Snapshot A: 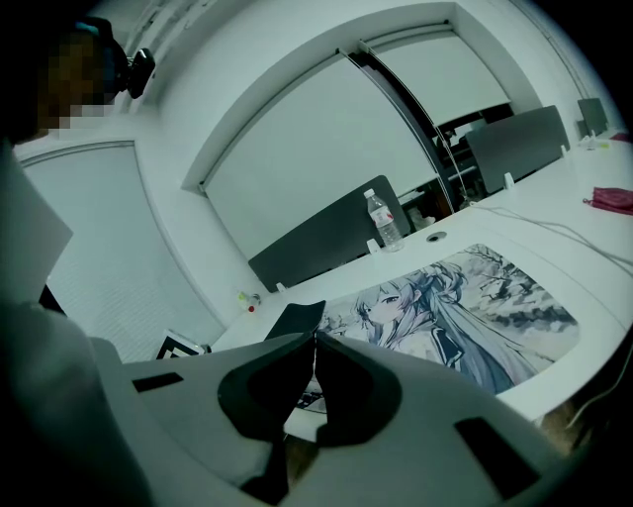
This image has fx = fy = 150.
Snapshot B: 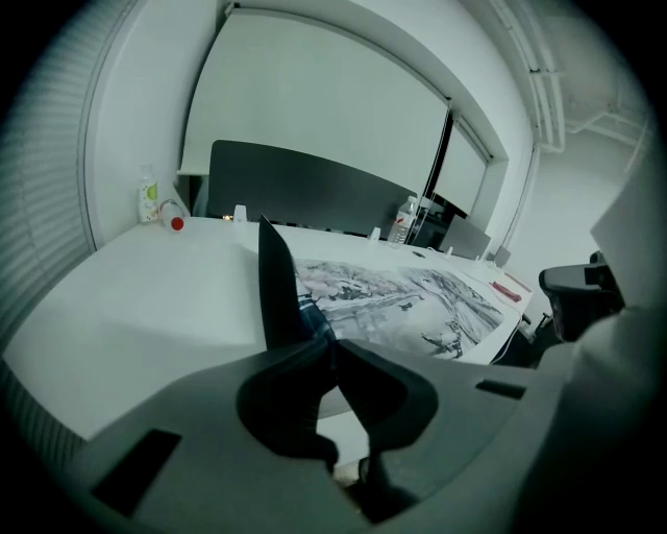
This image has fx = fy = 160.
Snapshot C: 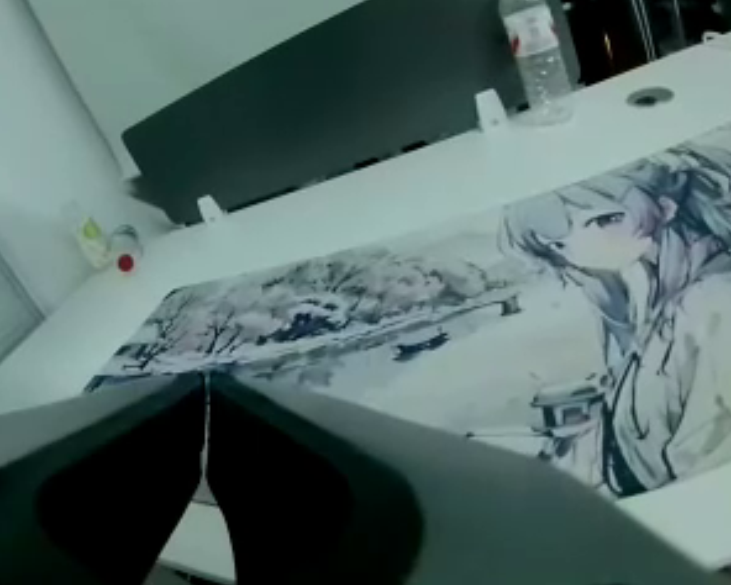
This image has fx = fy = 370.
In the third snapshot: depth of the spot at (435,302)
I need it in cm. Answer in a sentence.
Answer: The spot at (435,302) lies at roughly 34.9 cm from the camera.
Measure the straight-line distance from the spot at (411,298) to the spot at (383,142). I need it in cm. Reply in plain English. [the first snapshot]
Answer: Straight-line distance, the spot at (411,298) to the spot at (383,142): 69.4 cm.
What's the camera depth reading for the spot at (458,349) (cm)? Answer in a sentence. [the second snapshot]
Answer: From the lens, the spot at (458,349) is about 21.3 cm away.
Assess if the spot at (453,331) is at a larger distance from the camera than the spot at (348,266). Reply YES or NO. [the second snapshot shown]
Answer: NO
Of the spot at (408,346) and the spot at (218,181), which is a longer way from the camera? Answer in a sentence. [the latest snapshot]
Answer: When the spot at (408,346) and the spot at (218,181) are compared by camera distance, the farther is the spot at (218,181).
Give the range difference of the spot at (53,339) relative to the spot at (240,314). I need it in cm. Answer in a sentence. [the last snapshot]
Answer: The depth gap between the spot at (240,314) and the farther spot at (53,339) is 8.6 cm.
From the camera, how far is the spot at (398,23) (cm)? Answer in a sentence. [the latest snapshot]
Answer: Looking through the camera, the spot at (398,23) is about 47.8 cm away.
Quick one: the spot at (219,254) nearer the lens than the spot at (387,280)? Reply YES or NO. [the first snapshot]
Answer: NO
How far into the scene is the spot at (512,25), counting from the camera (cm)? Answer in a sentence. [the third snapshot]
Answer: The spot at (512,25) is at a depth of 43.5 cm.
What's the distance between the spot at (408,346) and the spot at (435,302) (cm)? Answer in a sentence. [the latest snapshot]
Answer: In the real scene, the spot at (408,346) and the spot at (435,302) are separated by 5.1 cm, point to point.
